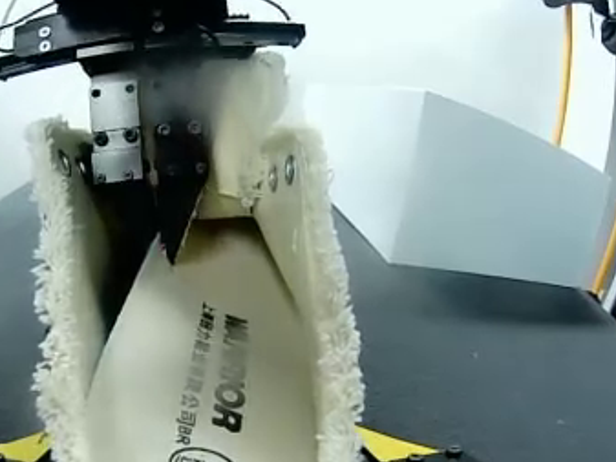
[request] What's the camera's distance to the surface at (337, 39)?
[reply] 1391 millimetres
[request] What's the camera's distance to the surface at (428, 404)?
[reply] 160 millimetres
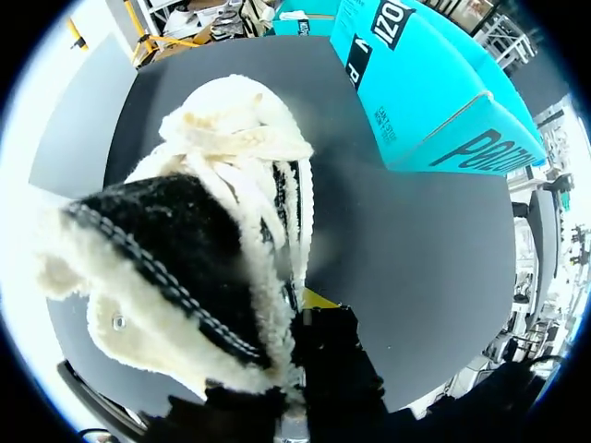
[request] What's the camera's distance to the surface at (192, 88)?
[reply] 206 millimetres
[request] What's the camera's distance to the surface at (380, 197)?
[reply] 203 millimetres
